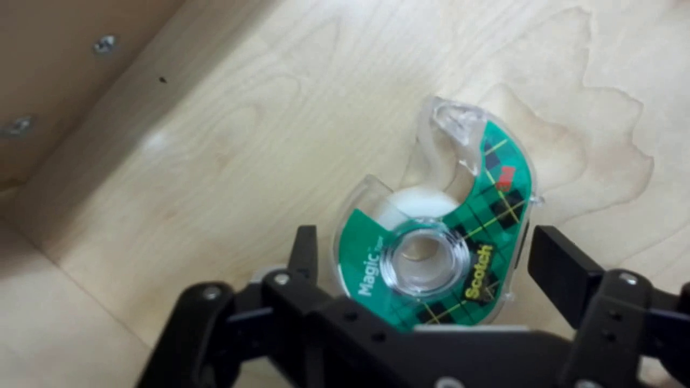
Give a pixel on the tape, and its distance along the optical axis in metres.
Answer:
[490, 231], 0.161 metres

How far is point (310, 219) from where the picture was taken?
18.3 cm

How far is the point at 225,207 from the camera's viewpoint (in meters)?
0.182

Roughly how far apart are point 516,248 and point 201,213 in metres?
0.139

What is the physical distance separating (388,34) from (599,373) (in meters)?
0.135

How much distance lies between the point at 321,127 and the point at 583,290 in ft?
0.375

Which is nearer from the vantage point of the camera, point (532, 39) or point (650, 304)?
point (650, 304)

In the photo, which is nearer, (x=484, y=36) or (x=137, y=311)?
(x=484, y=36)

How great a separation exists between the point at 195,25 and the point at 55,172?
0.308 feet

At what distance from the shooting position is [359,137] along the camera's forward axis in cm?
17.2

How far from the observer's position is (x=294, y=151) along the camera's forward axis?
0.174m

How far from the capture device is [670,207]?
0.171m

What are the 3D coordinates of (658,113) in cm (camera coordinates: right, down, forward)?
(12.9, -3.4, 16.4)

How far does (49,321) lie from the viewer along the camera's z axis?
0.170 meters

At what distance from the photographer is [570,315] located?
132mm

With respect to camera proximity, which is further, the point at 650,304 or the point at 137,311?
the point at 137,311

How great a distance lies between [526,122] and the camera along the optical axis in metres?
0.170

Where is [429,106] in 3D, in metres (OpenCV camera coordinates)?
(0.034, -0.037, 0.166)
